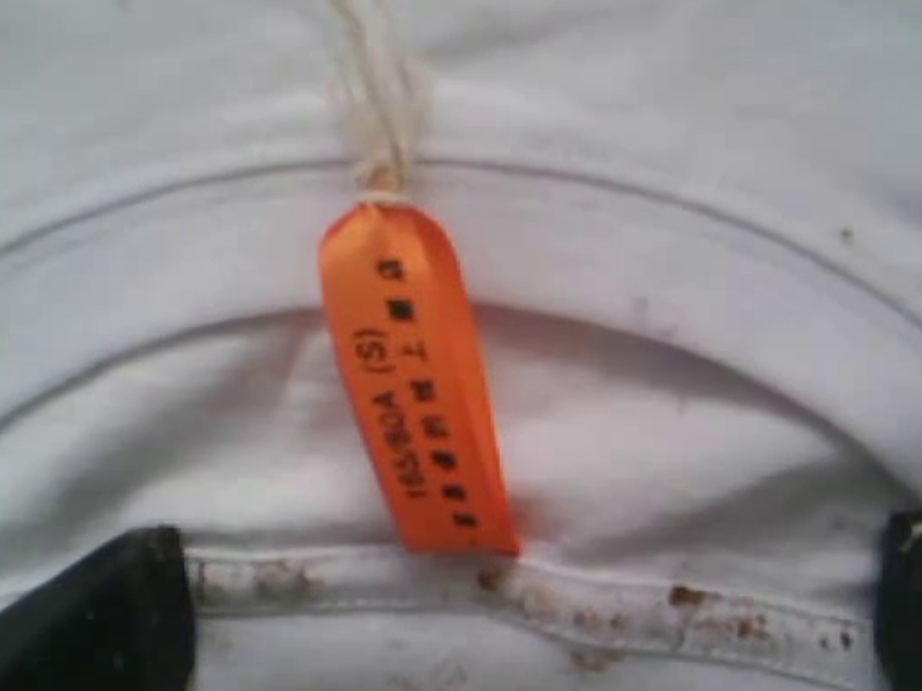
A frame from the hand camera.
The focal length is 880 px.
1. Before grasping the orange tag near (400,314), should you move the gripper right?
no
